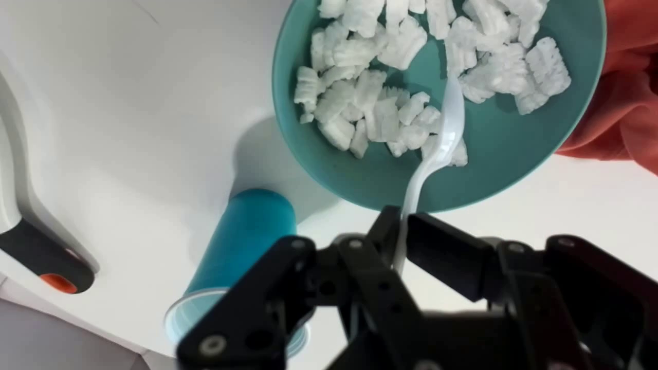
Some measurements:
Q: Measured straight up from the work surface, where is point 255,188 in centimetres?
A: About 0.0 cm.
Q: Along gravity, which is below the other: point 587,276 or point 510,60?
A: Point 510,60.
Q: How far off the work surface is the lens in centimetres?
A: About 25.8 cm.
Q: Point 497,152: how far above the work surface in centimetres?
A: About 4.2 cm.
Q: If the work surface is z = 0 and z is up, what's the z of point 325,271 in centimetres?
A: About 17.8 cm.
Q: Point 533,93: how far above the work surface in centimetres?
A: About 4.1 cm.
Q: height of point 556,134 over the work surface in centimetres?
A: About 6.1 cm.
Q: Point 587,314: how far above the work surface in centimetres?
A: About 19.4 cm.
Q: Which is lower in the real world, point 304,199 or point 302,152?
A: Point 304,199.
